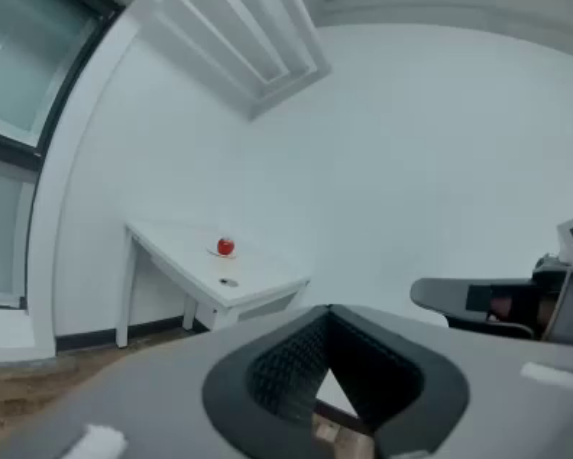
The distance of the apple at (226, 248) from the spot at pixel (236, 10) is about 131 centimetres.
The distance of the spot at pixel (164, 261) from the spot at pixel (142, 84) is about 83 centimetres.
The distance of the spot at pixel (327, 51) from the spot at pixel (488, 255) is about 165 centimetres.
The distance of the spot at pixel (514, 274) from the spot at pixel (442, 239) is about 39 centimetres.
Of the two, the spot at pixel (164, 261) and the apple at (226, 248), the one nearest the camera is the spot at pixel (164, 261).
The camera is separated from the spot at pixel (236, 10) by 91 centimetres.
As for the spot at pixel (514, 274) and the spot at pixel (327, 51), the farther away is the spot at pixel (327, 51).
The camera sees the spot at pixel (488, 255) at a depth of 73 centimetres.
